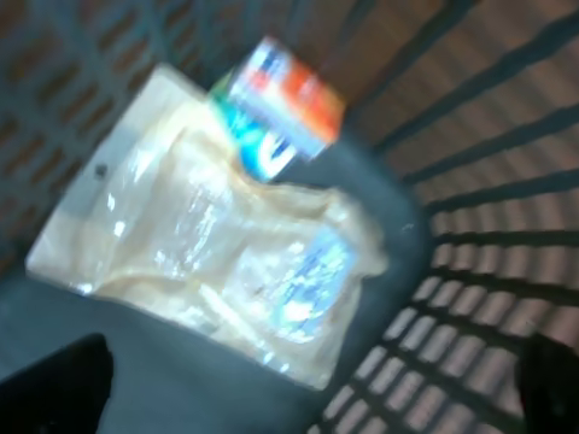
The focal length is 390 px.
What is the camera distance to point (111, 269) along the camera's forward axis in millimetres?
264

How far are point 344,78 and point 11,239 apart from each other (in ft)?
0.801

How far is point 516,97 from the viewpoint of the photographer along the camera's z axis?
18.9cm

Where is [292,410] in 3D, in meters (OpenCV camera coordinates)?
(0.002, 0.145, 0.292)

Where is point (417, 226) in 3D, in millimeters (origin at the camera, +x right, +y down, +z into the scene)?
(105, 7, 319)

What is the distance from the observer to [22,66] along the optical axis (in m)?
0.169

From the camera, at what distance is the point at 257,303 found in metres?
0.280

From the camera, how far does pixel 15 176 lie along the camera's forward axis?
0.216 metres

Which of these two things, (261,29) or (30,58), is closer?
(30,58)

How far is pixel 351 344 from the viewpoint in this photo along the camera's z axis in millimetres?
298

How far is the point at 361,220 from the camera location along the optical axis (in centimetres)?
30.5

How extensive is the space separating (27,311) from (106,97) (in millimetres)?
159

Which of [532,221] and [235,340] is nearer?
[532,221]

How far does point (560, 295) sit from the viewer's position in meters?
0.190

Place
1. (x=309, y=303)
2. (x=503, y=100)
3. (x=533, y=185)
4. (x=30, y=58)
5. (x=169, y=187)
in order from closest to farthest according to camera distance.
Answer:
1. (x=30, y=58)
2. (x=503, y=100)
3. (x=533, y=185)
4. (x=169, y=187)
5. (x=309, y=303)

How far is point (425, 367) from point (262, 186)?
0.157 metres

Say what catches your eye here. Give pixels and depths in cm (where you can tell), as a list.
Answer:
- clear pouch (210, 252)
- basket (536, 181): 21.4 cm

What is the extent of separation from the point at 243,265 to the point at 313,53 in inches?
6.15
